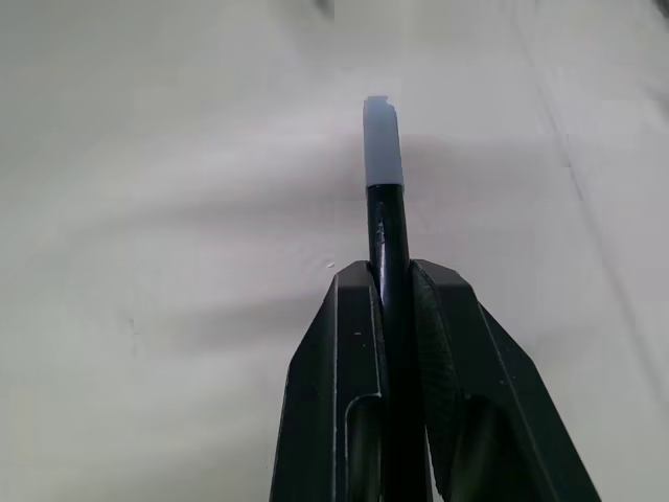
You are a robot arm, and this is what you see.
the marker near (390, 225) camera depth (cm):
9.6
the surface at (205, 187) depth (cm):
15.8
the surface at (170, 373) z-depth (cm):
13.6
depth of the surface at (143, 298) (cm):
14.1
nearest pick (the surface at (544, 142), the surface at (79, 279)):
surface at (79, 279)
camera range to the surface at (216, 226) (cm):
15.5
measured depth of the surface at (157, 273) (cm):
14.4
